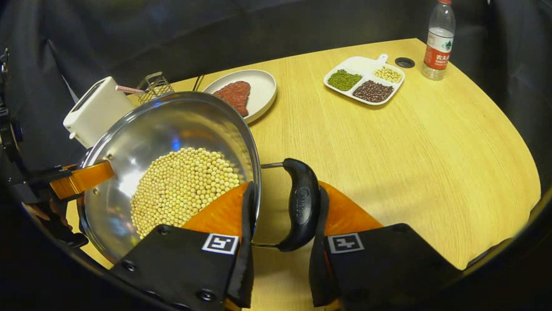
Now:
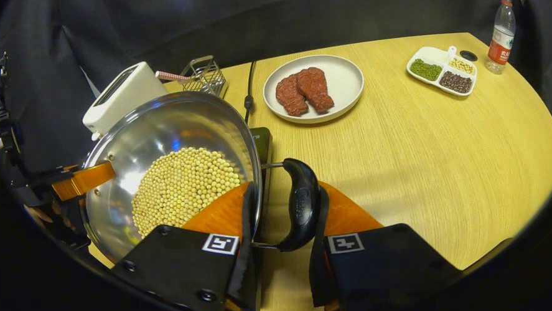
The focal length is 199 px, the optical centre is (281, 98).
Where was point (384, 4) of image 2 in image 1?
[318, 17]
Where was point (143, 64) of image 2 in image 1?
[109, 78]
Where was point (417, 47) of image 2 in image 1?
[346, 57]
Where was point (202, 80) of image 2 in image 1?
[152, 93]
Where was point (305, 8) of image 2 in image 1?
[242, 26]
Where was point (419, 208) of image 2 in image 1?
hidden
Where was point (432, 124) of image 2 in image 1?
[333, 133]
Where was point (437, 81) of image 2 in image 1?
[350, 91]
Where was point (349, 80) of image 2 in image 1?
[267, 92]
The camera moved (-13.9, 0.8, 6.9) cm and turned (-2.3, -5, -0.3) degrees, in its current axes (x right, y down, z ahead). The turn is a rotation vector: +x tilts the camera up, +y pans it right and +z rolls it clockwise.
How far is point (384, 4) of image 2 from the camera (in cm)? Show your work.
Match in image 1: (318, 17)
Lens distortion: too large to triangulate
Estimated depth ≈ 46.7 cm
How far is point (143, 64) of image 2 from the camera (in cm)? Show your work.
Match in image 1: (109, 78)
Lens distortion: too large to triangulate
Estimated depth ≈ 38.2 cm
